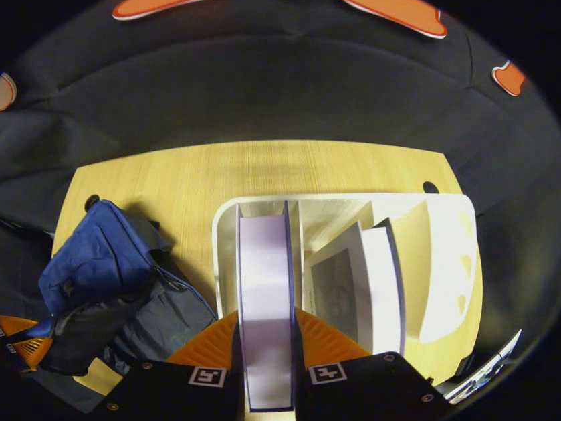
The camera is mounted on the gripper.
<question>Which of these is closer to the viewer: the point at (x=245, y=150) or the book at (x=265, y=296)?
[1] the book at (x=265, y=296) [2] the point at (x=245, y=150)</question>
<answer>[1] the book at (x=265, y=296)</answer>
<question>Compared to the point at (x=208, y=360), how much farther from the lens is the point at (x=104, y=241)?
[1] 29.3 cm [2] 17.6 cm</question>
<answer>[2] 17.6 cm</answer>
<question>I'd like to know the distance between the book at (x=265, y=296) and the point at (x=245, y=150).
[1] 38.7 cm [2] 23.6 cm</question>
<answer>[1] 38.7 cm</answer>
